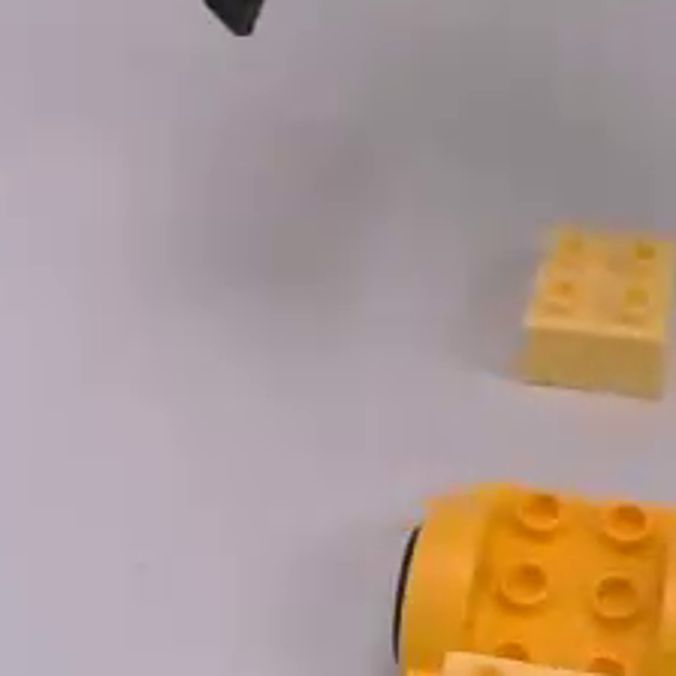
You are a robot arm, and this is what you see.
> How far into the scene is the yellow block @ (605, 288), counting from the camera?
Approx. 27.4 centimetres
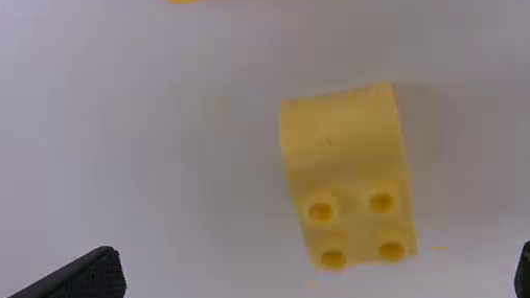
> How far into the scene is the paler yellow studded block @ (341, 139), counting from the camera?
Approx. 10.6 centimetres
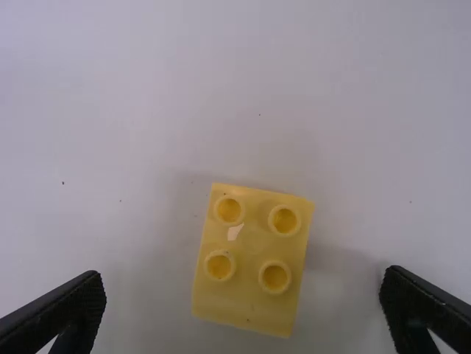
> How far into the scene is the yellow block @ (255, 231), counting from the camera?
Approx. 8.8 centimetres
